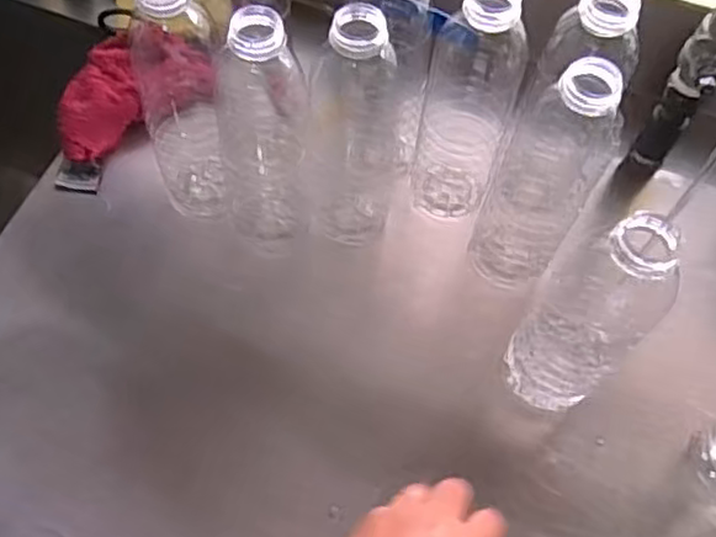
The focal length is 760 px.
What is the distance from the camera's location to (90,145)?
2.025 ft

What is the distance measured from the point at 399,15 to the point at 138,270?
263 mm

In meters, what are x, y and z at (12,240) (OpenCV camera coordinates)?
(-0.269, -0.022, 0.578)

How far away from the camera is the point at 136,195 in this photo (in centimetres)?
61.5

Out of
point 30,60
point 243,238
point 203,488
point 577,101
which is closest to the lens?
point 577,101

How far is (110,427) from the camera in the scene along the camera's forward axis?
0.527 m

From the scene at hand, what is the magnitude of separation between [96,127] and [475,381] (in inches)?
15.19

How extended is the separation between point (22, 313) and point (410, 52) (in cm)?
33.7

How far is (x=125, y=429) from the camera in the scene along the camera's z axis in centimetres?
52.8

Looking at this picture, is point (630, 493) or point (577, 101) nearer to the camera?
point (577, 101)

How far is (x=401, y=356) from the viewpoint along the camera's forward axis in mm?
661

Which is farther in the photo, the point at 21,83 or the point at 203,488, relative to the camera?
the point at 21,83

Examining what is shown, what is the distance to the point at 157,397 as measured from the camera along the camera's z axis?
21.18 inches

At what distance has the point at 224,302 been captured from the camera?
566mm

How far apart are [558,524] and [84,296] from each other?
37.1 centimetres

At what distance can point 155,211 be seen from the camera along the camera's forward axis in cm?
61.4

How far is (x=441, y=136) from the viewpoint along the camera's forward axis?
0.578 m

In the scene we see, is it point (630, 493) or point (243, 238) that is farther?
point (243, 238)

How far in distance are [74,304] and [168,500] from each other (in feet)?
0.523

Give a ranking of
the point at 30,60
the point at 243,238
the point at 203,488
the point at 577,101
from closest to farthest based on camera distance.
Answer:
the point at 577,101 < the point at 203,488 < the point at 243,238 < the point at 30,60

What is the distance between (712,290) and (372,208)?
0.965ft

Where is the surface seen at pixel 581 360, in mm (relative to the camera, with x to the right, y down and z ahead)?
(146, 61, 510)

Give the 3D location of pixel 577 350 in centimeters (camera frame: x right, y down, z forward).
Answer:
(14.6, 5.5, 51.6)
